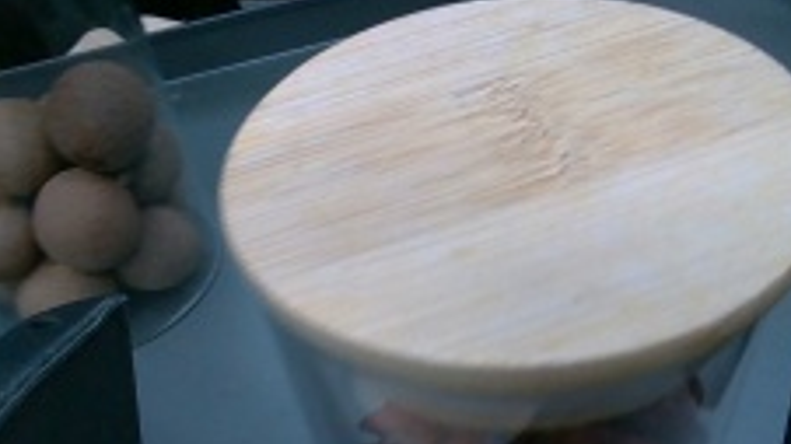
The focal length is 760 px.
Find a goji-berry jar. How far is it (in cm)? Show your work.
Position in the image: (526, 183)
Edges: (221, 179), (716, 400)
Apparent span = √((716 - 221)² + (400 - 179)²) = 542 px
Real span ≈ 6.1 cm
Depth = focal length · real span / apparent span = 760 · 6.1 / 542 = 8.6 cm
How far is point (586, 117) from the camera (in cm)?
8.7
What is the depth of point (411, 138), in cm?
8.9
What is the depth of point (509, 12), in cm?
10.6
